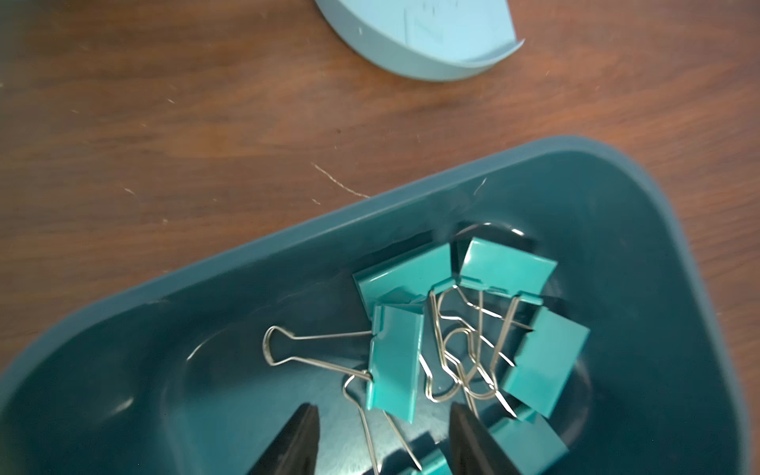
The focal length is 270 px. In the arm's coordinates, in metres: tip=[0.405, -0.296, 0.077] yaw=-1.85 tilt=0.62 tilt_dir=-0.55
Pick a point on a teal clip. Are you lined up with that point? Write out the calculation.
Teal clip: at (550, 348)
Going straight down, the gripper lands at: (365, 369)
Offset right in the picture ~ 0.103 m
Offset up in the picture ~ 0.007 m
Picture right, in the arm's axes = (cos(yaw), sin(yaw)) = (cos(-1.85), sin(-1.85)) = (-0.276, -0.961)
Picture up, in the arm's axes = (-sin(yaw), cos(yaw)) = (0.961, -0.276)
Move = offset right * picture right + offset up * picture up = 0.103 * (-0.276, -0.961) + 0.007 * (0.961, -0.276) = (-0.022, -0.101) m
Target = tip + move = (0.405, -0.296) + (-0.022, -0.101) = (0.383, -0.397) m
Length of the move = sqrt((-0.022)**2 + (-0.101)**2) = 0.103 m
Lined up (within 0.02 m)? 0.103 >= 0.02, so no
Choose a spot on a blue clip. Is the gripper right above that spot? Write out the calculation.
Blue clip: at (502, 271)
Going straight down, the gripper lands at: (365, 369)
Offset right in the picture ~ 0.074 m
Offset up in the picture ~ 0.046 m
Picture right, in the arm's axes = (cos(yaw), sin(yaw)) = (cos(-1.85), sin(-1.85)) = (-0.276, -0.961)
Picture up, in the arm's axes = (-sin(yaw), cos(yaw)) = (0.961, -0.276)
Move = offset right * picture right + offset up * picture up = 0.074 * (-0.276, -0.961) + 0.046 * (0.961, -0.276) = (0.024, -0.084) m
Target = tip + move = (0.405, -0.296) + (0.024, -0.084) = (0.429, -0.380) m
Length of the move = sqrt(0.024**2 + (-0.084)**2) = 0.087 m
Lined up (within 0.02 m)? 0.087 >= 0.02, so no
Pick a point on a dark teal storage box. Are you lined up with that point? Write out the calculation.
Dark teal storage box: at (146, 388)
Going straight down, the gripper lands at: (365, 369)
Offset right in the picture ~ -0.093 m
Offset up in the picture ~ -0.001 m
Picture right, in the arm's axes = (cos(yaw), sin(yaw)) = (cos(-1.85), sin(-1.85)) = (-0.276, -0.961)
Picture up, in the arm's axes = (-sin(yaw), cos(yaw)) = (0.961, -0.276)
Move = offset right * picture right + offset up * picture up = -0.093 * (-0.276, -0.961) + (-0.001) * (0.961, -0.276) = (0.025, 0.090) m
Target = tip + move = (0.405, -0.296) + (0.025, 0.090) = (0.430, -0.206) m
Length of the move = sqrt(0.025**2 + 0.090**2) = 0.093 m
Lined up (within 0.02 m)? 0.093 >= 0.02, so no
